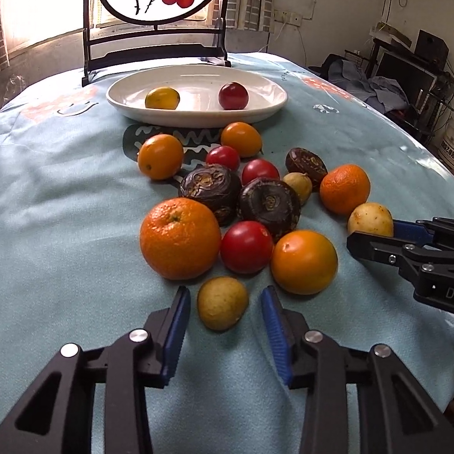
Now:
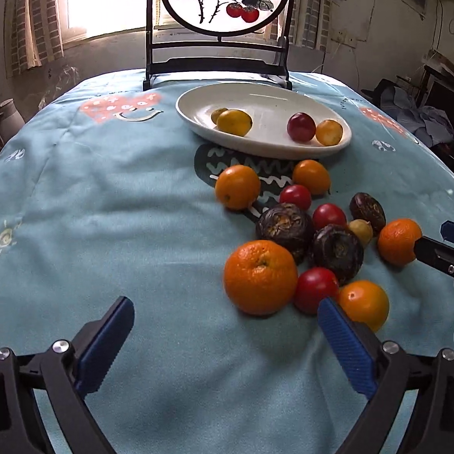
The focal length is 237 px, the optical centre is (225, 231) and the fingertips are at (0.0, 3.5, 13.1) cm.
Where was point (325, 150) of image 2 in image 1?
[256, 113]
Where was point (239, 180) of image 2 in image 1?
[161, 148]
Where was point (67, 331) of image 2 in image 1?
[6, 322]
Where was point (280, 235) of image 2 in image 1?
[202, 194]
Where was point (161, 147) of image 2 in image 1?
[92, 134]
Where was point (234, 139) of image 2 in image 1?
[160, 113]
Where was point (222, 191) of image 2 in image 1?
[143, 162]
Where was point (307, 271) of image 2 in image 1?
[233, 226]
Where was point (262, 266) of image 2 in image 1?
[173, 222]
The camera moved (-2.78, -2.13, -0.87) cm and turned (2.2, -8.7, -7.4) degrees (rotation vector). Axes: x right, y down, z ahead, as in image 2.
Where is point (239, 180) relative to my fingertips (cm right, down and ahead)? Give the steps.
Same point in image 1: (161, 148)
Lens distortion: too large to triangulate
Depth: about 18.7 cm
Right of the camera = (x - centre x) * depth / focal length = (239 - 225) * 18.7 / 237 = 1.1 cm
Down from the camera = (y - centre y) * depth / focal length = (180 - 231) * 18.7 / 237 = -4.0 cm
From the fingertips = (right, down, depth) - fingertips = (1.1, -4.0, 18.7) - (0.0, 3.5, 13.1) = (1.1, -7.5, 5.6) cm
Would the fingertips close on that exact spot? no
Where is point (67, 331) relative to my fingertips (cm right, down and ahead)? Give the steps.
Same point in image 1: (6, 322)
Lens distortion: too large to triangulate
Depth: about 12.1 cm
Right of the camera: about -10.4 cm
Down from the camera: about 6.6 cm
From the fingertips = (right, down, depth) - fingertips = (-10.4, 6.6, 12.1) - (0.0, 3.5, 13.1) = (-10.4, 3.1, -1.0) cm
Would the fingertips close on that exact spot? no
